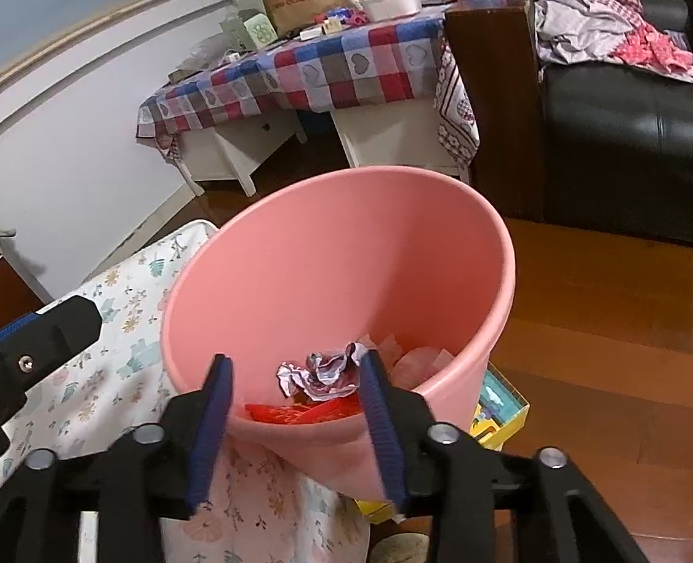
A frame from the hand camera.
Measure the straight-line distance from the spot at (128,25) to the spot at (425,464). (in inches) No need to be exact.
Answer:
70in.
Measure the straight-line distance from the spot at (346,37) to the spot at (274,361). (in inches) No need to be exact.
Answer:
32in.
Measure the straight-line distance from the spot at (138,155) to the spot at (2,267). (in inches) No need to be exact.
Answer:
43in.
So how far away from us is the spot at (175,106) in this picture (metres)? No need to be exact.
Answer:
1.23m.
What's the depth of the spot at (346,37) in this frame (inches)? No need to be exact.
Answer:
31in.
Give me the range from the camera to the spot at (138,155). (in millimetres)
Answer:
1396mm.
